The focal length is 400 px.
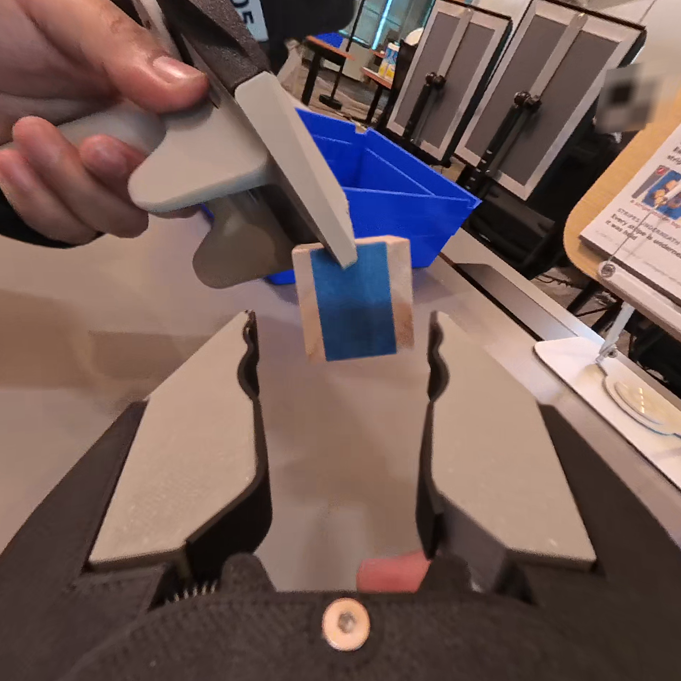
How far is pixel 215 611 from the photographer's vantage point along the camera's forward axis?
1.96 inches

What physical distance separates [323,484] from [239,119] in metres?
0.184

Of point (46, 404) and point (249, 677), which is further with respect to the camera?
point (46, 404)

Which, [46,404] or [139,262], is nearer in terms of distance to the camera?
[46,404]

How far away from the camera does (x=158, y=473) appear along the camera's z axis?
2.89 inches

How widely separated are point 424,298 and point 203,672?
1.466ft

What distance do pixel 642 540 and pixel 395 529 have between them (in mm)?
177

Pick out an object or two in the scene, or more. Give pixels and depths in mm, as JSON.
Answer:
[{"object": "cube", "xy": [355, 298], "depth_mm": 135}, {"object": "blue bin", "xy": [394, 195], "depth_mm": 366}]

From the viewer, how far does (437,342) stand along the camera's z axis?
118 mm

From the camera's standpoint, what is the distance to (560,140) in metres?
0.783

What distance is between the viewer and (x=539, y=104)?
783 mm

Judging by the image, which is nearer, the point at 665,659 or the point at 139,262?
the point at 665,659

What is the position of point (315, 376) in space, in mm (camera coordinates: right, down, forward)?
(-19, 28, 295)

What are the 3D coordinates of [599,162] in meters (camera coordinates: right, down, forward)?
(1.117, -0.761, 1.726)

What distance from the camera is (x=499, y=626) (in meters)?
0.048

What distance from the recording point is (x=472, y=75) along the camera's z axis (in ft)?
3.139

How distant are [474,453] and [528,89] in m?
0.985

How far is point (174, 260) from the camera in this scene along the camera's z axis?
13.31 inches
